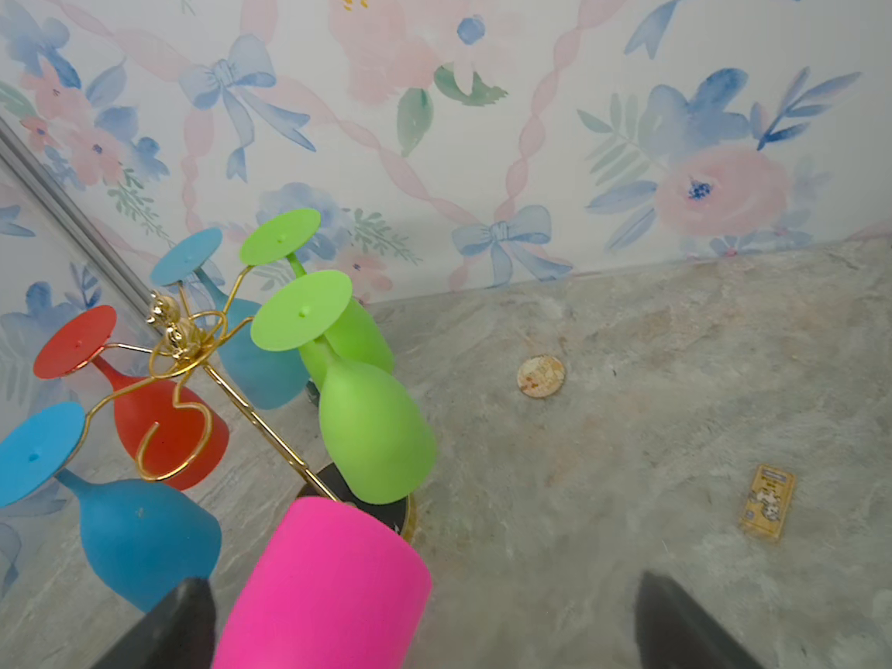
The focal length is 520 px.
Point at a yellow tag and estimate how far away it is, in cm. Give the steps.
Position in the image: (766, 512)
Edge pixels: (758, 536), (778, 470)
Apparent span = sqrt((778 - 758)^2 + (536 - 470)^2) = 69 px
Actual span ≈ 5.9 cm
Depth = focal length * actual span / apparent span = 520 * 5.9 / 69 = 44.5 cm
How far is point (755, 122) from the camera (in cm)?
57.6
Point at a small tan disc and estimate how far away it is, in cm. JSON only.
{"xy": [543, 374], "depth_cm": 62.9}
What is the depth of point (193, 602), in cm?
8.7
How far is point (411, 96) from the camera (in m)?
0.641
